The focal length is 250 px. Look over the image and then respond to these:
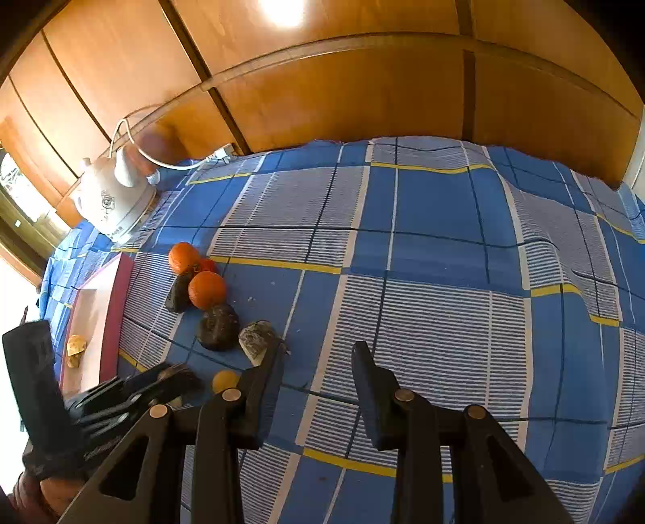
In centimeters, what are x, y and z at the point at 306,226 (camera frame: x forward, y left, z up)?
(25.9, 1.1, 5.9)

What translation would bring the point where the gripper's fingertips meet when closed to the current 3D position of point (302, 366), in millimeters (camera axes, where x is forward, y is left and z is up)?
(59, 13, -31)

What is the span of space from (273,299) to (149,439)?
18.0 centimetres

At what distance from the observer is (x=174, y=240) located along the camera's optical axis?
314mm

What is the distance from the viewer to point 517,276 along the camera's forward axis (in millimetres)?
168

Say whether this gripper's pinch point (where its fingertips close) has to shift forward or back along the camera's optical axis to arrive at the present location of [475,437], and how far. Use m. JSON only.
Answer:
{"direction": "back", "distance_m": 0.075}

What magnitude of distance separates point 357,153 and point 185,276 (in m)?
0.260

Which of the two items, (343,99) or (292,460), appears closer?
(292,460)

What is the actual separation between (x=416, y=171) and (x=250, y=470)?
1.136 ft

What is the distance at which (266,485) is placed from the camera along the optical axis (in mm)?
140

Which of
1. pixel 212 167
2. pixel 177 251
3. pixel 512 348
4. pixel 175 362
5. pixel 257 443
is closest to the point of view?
pixel 257 443

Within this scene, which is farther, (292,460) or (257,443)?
(292,460)

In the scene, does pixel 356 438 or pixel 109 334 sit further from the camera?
pixel 109 334

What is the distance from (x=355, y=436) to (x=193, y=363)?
0.164 m

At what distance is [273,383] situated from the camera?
0.300 ft

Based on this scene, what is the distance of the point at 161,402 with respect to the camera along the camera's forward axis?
0.461 feet

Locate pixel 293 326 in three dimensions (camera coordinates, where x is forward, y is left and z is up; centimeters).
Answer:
(20.8, 2.0, -3.8)

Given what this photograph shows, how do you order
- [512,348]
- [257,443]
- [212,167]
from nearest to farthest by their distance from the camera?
[257,443], [512,348], [212,167]

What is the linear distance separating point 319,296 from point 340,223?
8.3 cm

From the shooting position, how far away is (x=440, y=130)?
28.2cm

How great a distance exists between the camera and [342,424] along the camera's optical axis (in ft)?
0.513

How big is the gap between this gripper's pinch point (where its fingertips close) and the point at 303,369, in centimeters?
6.7

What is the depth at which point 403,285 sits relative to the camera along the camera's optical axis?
0.198 m

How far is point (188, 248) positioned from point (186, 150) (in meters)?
0.318

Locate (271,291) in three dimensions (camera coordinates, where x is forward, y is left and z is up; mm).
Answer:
(232, 43, -9)

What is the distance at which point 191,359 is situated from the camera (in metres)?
0.215

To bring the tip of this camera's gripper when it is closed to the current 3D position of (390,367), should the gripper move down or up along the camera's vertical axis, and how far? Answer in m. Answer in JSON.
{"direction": "down", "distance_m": 0.027}
